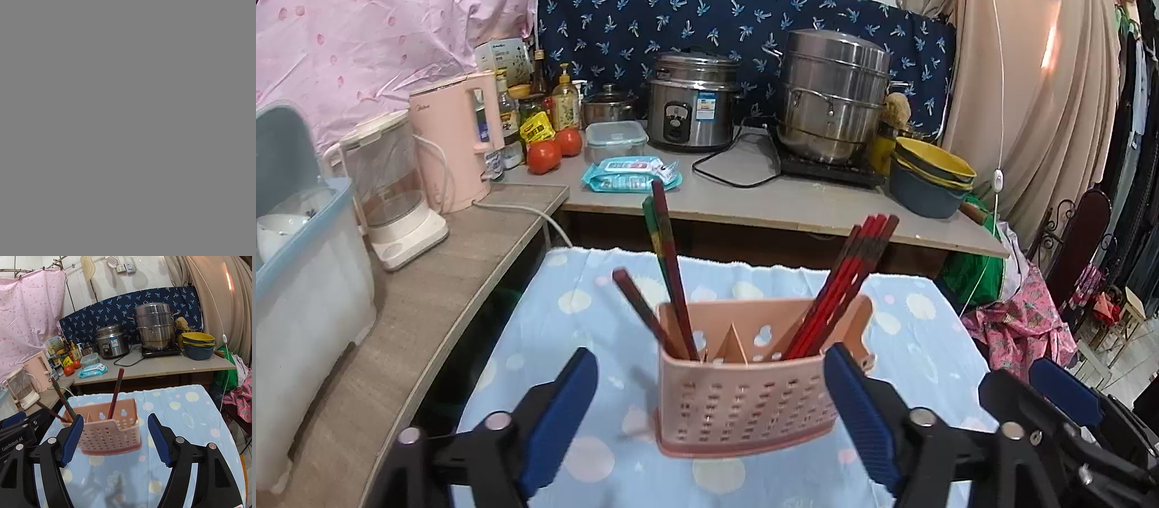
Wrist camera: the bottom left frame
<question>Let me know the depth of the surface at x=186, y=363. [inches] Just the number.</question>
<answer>25.5</answer>
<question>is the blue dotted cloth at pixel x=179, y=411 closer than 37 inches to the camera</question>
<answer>Yes.</answer>
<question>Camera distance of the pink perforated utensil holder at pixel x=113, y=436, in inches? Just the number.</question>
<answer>10.4</answer>
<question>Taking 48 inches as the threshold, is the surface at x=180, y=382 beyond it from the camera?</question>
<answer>No.</answer>
